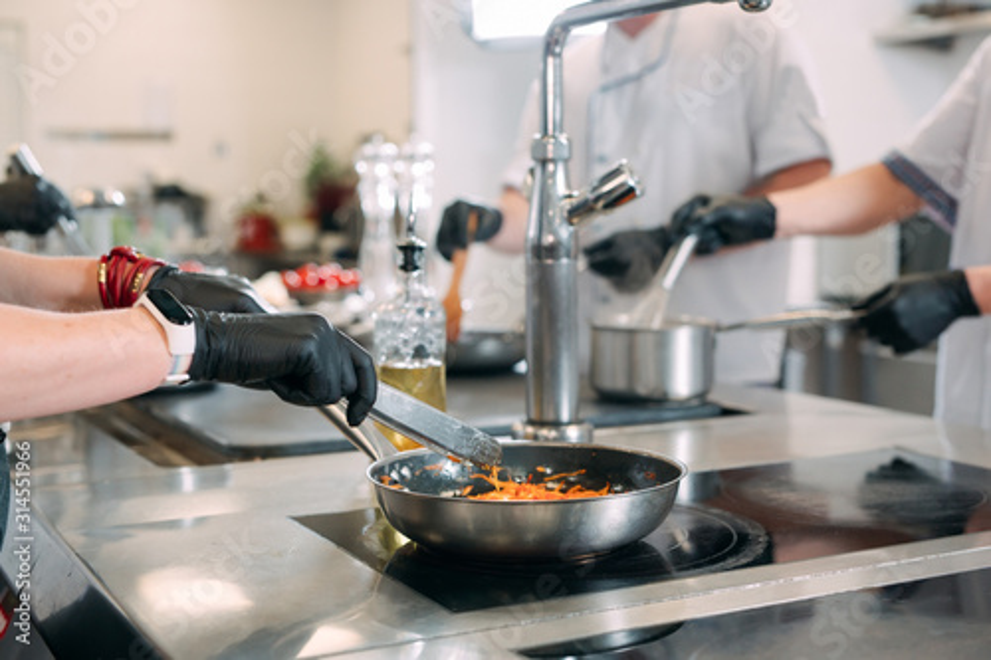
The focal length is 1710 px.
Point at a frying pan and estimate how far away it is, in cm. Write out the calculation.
Position in the image: (518, 520)
Opposite edges: (375, 492), (672, 504)
Apparent span = √((672 - 375)² + (504 - 492)²) = 297 px
Physical span ≈ 24.8 cm
Distance from the camera = focal length × physical span / apparent span = 1710 × 24.8 / 297 = 142.8 cm
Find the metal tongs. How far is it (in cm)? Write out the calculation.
Position in the image: (417, 429)
Opposite edges: (320, 407), (500, 448)
Apparent span = √((500 - 320)² + (448 - 407)²) = 185 px
Physical span ≈ 16.2 cm
Distance from the camera = focal length × physical span / apparent span = 1710 × 16.2 / 185 = 149.7 cm
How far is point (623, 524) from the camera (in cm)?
142.6
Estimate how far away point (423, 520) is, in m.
1.432
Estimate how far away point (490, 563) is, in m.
1.458
